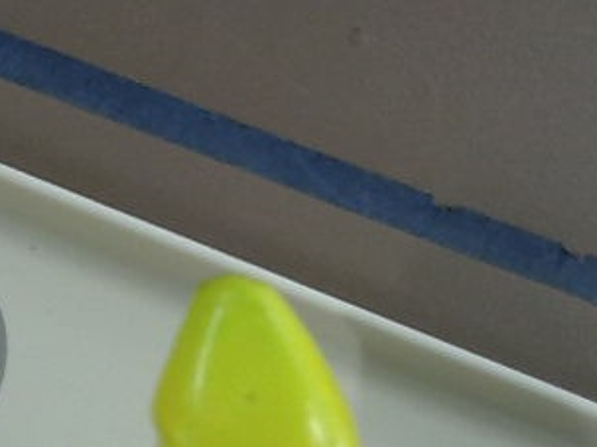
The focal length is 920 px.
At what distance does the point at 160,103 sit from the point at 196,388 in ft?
0.265

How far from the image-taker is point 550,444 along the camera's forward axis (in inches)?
7.97

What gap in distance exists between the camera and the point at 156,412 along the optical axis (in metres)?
0.141

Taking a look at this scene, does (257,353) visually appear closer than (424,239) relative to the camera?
Yes

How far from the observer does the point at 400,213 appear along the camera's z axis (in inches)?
8.07

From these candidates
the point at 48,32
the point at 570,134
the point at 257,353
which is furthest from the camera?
the point at 570,134

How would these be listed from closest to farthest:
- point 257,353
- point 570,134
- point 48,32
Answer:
point 257,353, point 48,32, point 570,134

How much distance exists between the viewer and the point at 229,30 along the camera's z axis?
203mm

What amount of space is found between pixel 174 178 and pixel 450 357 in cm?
6.9

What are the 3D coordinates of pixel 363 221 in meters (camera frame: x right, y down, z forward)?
(0.014, 0.000, 0.203)

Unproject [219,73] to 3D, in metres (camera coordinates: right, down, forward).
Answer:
(-0.017, -0.033, 0.201)

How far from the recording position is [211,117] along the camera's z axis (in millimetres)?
199

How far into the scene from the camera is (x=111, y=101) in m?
0.195

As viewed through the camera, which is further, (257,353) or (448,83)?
(448,83)

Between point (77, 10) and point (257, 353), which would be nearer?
point (257, 353)

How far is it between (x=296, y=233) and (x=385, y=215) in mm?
20

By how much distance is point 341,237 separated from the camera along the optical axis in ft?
0.662

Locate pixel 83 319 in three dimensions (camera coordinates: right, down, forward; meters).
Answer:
(-0.045, 0.020, 0.187)

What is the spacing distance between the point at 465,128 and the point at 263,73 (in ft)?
0.153

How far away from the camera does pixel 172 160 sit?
0.196 metres

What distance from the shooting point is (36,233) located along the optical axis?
7.35 inches

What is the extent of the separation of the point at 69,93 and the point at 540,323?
0.114 meters

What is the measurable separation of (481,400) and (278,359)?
7.5 centimetres
